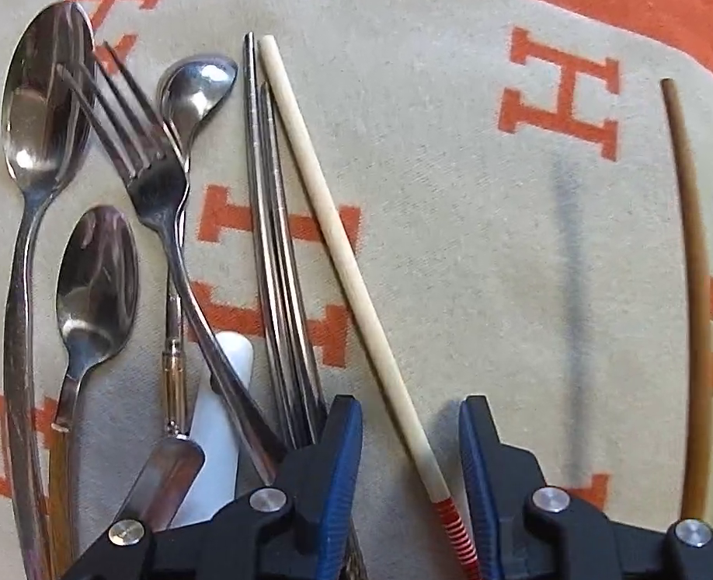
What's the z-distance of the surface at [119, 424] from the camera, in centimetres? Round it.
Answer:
12 centimetres from the camera.
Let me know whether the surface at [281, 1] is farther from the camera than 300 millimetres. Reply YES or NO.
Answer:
NO
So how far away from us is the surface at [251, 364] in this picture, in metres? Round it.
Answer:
That's 0.13 metres.
